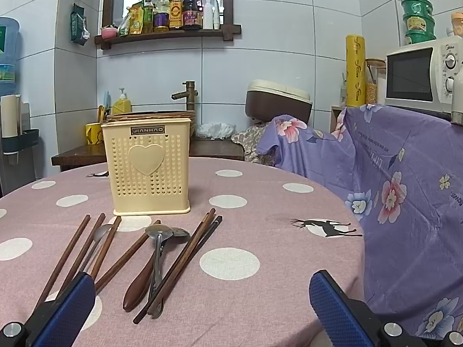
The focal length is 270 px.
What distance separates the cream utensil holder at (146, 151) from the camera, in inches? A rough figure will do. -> 16
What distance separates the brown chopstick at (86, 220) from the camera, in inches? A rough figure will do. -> 16
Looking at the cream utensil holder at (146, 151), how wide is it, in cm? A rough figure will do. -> 13
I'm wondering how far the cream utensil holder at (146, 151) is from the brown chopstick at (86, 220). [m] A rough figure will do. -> 0.15
